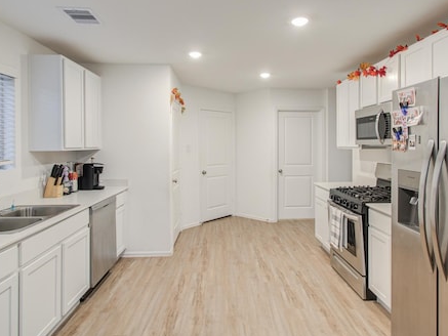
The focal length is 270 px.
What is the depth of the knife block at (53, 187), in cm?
281.4
